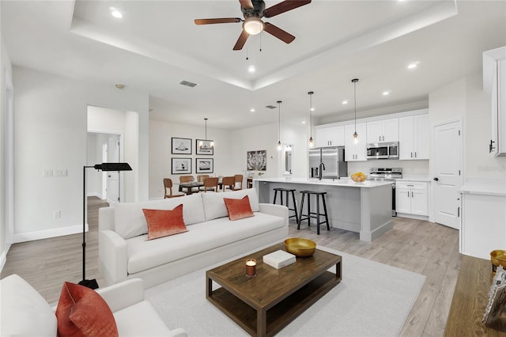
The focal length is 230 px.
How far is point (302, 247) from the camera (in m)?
2.340
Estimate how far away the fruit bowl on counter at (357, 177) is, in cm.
445.7
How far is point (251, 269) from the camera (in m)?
1.902
